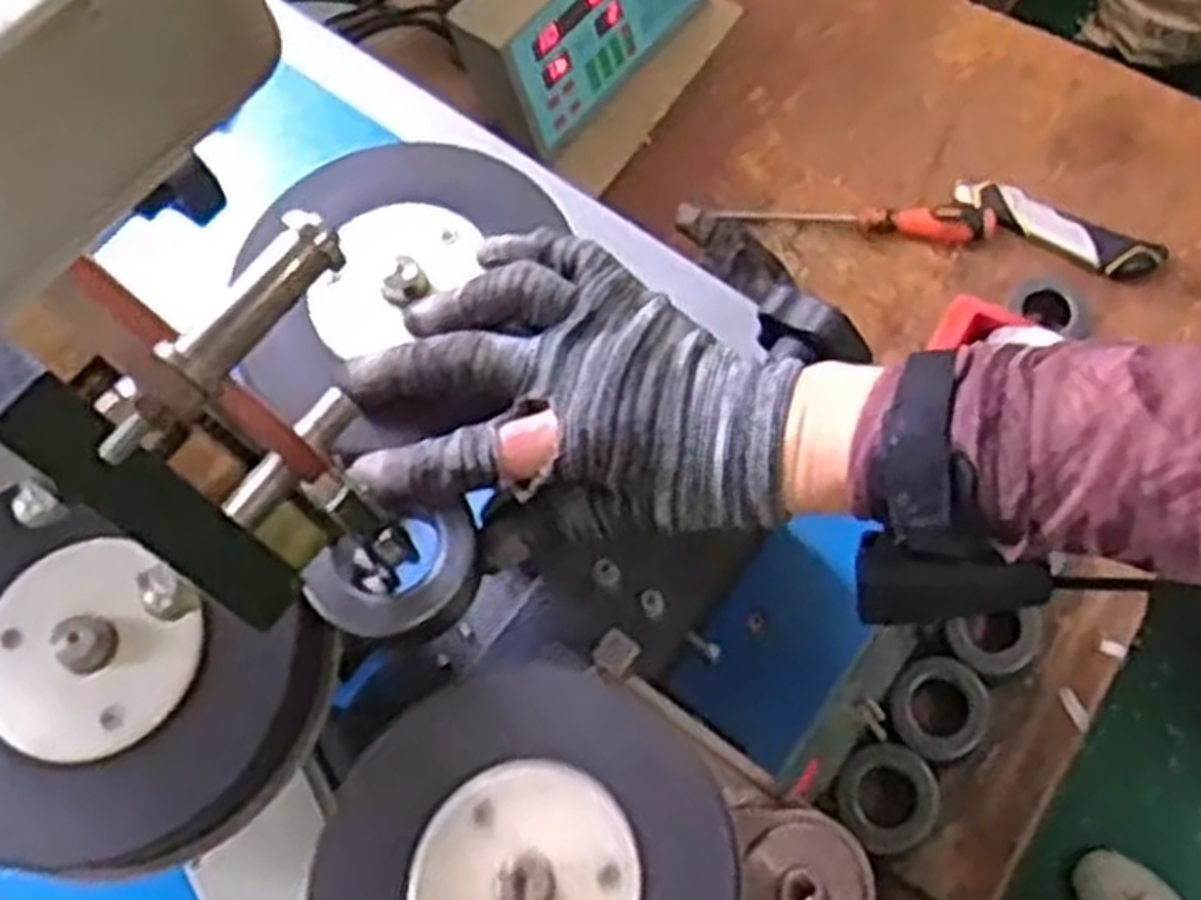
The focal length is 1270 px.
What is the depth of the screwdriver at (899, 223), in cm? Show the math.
Edge pixels: (699, 217), (993, 217)
Real span parallel to the image plane ≈ 23.0 cm
Span in the image = 993 − 699 = 294 px
Distance = focal length × real span ÷ span in the image = 1270 × 23.0 ÷ 294 = 99.4 cm
